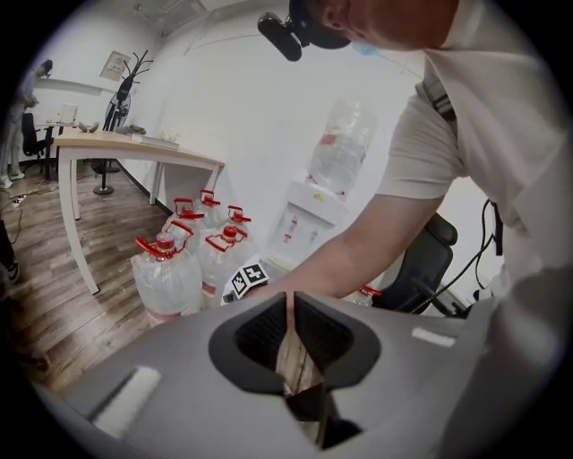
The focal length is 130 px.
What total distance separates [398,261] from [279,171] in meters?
1.054

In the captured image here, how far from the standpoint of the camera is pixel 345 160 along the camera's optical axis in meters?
0.554

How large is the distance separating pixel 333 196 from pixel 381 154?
535 millimetres

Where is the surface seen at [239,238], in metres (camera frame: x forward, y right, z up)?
(0.675, -0.245, -0.057)

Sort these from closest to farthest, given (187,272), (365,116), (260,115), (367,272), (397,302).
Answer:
(367,272) → (187,272) → (365,116) → (397,302) → (260,115)

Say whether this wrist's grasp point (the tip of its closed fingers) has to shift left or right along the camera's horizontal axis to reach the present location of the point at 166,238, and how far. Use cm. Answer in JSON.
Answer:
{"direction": "left", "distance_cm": 40.5}

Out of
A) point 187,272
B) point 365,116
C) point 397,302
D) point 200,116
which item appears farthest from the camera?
point 200,116

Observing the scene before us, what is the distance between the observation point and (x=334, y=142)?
538 mm

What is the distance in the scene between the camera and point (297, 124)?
2.533 ft

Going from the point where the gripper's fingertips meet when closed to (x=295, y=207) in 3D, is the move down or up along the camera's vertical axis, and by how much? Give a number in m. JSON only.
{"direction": "up", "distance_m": 0.147}

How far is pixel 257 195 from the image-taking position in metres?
0.944

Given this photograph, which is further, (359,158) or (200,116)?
(200,116)

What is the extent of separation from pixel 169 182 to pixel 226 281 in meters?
1.324

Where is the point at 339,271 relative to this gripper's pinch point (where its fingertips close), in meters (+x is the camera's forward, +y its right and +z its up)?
(0.107, 0.083, -0.021)

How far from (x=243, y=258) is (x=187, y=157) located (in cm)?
69.7

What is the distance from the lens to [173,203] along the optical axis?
1167mm

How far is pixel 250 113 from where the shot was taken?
0.825 metres

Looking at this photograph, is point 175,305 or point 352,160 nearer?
point 175,305

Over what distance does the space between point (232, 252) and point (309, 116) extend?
3.151 feet

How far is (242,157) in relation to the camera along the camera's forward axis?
91.1cm

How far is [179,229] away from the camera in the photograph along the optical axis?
1.447ft

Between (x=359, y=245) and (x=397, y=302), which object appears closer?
(x=359, y=245)

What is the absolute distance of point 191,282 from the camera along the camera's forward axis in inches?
16.94

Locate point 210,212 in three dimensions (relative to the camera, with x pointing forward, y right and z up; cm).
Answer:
(85.0, -51.9, 10.3)

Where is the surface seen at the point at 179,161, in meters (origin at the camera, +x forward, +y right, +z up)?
(0.621, -0.629, 0.388)

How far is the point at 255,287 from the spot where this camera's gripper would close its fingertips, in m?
0.278

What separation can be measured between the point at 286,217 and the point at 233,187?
1.958 feet
